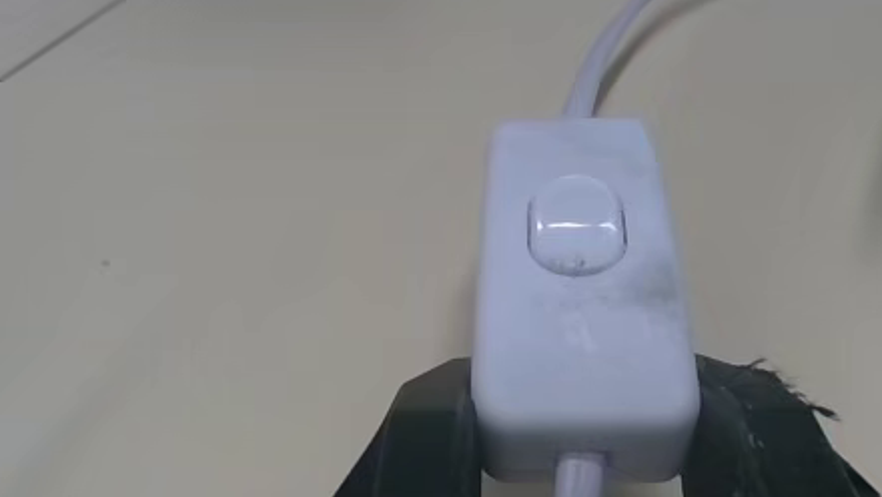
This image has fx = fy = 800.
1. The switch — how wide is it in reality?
1 cm
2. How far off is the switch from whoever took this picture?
9 cm
